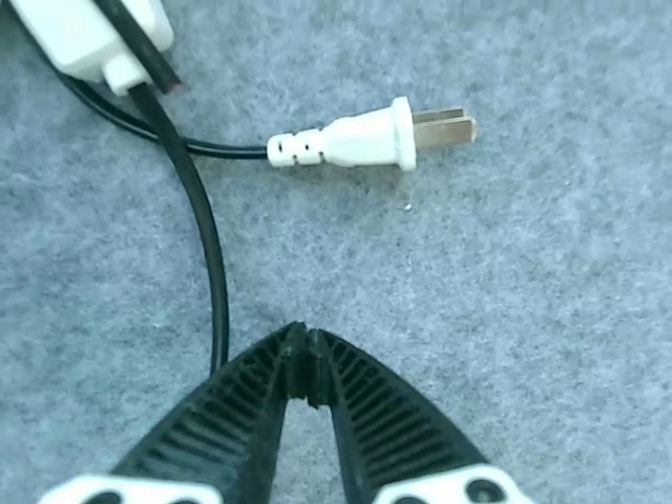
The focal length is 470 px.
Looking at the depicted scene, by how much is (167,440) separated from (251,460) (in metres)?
0.017

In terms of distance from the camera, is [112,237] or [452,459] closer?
[452,459]

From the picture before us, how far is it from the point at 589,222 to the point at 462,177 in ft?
0.136

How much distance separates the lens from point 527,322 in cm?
14.9

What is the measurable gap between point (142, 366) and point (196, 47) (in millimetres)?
98

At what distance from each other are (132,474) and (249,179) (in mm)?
87

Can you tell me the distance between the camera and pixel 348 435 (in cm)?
8.9

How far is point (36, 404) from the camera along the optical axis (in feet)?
0.485

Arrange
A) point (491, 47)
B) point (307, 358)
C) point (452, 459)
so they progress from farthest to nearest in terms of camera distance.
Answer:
point (491, 47)
point (307, 358)
point (452, 459)

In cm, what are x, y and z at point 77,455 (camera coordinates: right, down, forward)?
(-8.5, 6.4, 15.0)

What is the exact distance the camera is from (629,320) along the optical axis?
5.86 inches

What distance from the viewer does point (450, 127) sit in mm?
123

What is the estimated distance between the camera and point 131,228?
143mm

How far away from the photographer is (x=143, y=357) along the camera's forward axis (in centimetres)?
14.8

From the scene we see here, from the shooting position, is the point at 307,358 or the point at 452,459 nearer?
the point at 452,459

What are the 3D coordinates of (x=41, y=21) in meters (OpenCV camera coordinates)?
(-0.076, -0.057, 0.117)

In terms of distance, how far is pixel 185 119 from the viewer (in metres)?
0.140

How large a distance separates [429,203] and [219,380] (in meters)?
0.080

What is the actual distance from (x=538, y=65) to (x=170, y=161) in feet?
0.368

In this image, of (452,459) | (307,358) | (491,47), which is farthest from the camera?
(491,47)

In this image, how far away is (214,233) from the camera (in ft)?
0.441

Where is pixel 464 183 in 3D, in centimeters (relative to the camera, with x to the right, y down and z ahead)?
(3.6, -2.1, 14.3)

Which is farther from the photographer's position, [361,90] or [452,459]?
[361,90]
